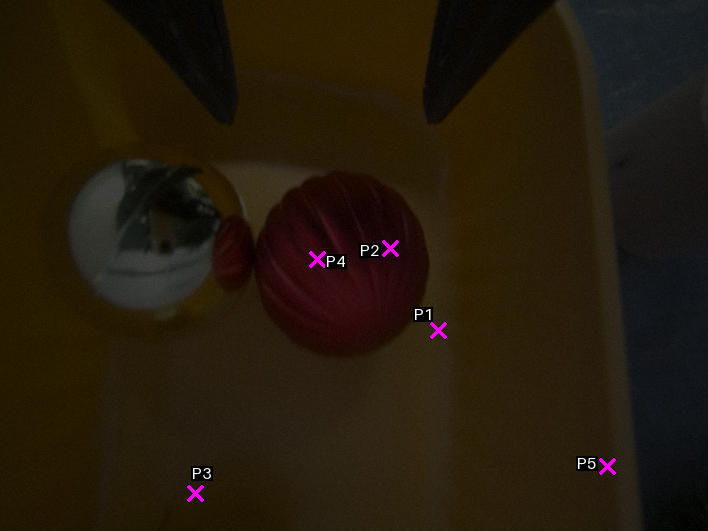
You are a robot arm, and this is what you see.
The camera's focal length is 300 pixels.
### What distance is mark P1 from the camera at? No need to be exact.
6 in

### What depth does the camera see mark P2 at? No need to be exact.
3 in

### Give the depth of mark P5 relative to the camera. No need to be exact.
3 in

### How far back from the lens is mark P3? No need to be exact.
4 in

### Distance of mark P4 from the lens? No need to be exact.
3 in

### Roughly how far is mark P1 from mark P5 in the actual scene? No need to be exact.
3 in

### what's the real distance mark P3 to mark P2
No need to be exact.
4 in

